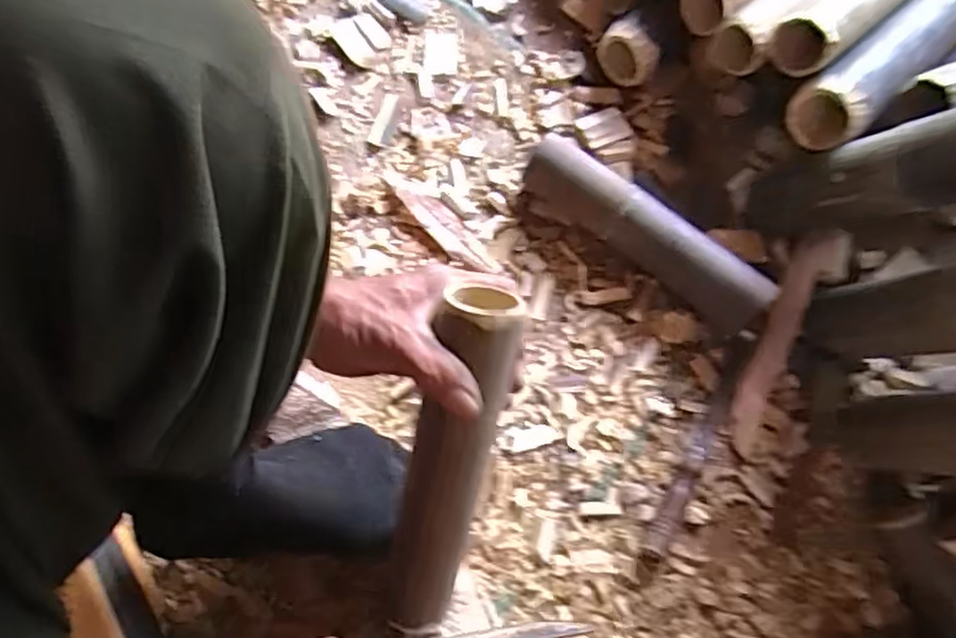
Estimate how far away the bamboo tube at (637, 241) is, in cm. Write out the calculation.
Endpoints: (530, 154), (762, 318)
True size ≈ 27.9 cm
Size in pixels = √((762 - 530)² + (318 - 154)²) = 284 px
Focal length ≈ 670 px
Depth = focal length · true size / size in pixels = 670 · 27.9 / 284 = 65.8 cm
